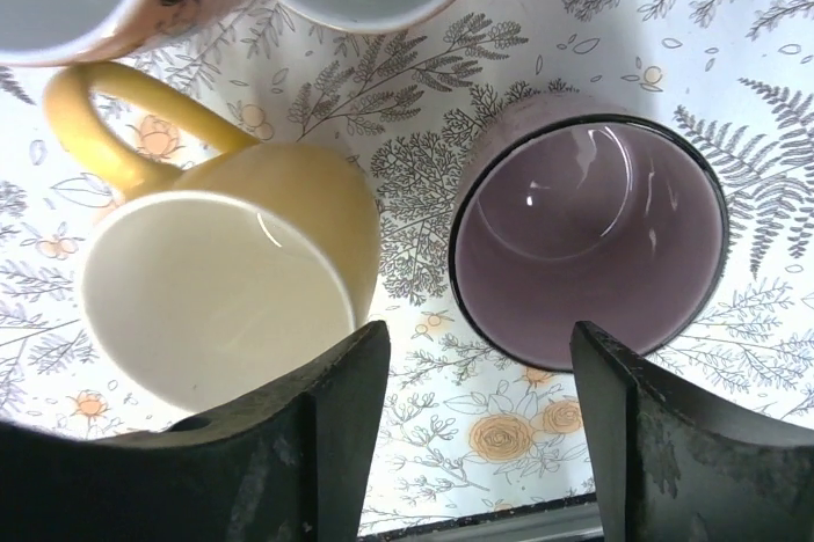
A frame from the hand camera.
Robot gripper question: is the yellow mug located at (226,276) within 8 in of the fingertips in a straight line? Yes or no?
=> Yes.
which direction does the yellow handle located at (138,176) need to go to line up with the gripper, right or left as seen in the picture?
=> Right.
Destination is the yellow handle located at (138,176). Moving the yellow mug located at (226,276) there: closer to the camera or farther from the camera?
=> Closer.
